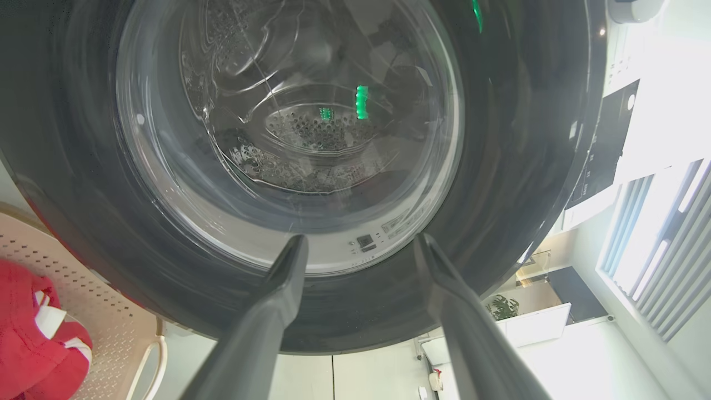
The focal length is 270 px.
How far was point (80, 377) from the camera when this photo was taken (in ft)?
1.055

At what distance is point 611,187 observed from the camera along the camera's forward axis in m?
0.312

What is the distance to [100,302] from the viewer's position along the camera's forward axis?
329 millimetres
